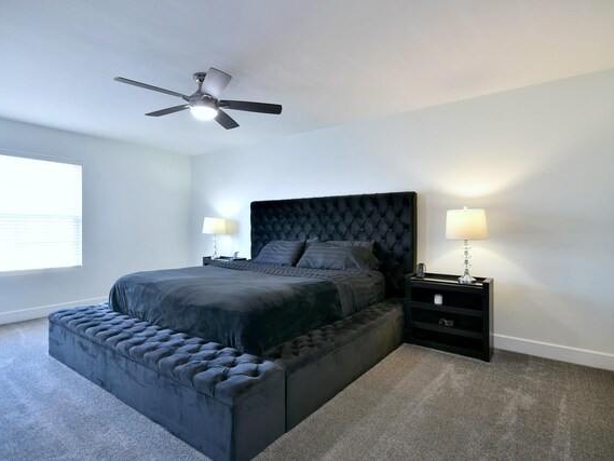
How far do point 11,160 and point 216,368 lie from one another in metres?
4.38

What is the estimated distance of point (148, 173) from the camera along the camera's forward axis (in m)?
5.68

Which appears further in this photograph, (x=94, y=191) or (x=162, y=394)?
(x=94, y=191)

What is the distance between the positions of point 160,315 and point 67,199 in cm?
328

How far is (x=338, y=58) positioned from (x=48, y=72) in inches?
98.7

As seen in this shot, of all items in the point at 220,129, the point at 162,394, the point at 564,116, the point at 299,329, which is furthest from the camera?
the point at 220,129

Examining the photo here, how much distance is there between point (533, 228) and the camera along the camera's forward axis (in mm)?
3022

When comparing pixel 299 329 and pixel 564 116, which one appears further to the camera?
pixel 564 116

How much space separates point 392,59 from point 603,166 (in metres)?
2.01

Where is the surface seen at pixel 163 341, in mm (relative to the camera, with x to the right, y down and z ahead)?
(-980, 762, 2287)

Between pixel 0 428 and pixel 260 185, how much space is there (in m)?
3.95

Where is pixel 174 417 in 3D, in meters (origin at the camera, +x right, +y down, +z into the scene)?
(-0.75, 1.06, 1.89)

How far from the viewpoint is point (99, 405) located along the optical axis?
2.24 meters

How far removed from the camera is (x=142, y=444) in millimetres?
1842

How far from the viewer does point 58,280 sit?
15.3 feet

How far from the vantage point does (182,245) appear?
6246mm

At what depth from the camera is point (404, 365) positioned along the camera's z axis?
283 cm

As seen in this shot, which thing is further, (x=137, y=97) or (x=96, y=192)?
(x=96, y=192)

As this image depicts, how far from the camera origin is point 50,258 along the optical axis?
4596mm

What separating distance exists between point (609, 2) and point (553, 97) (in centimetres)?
111

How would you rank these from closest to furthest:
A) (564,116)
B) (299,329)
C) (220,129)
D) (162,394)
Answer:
1. (162,394)
2. (299,329)
3. (564,116)
4. (220,129)

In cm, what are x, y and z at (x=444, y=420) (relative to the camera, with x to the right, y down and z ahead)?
(85, 118, 201)

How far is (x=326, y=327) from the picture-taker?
2.63 metres
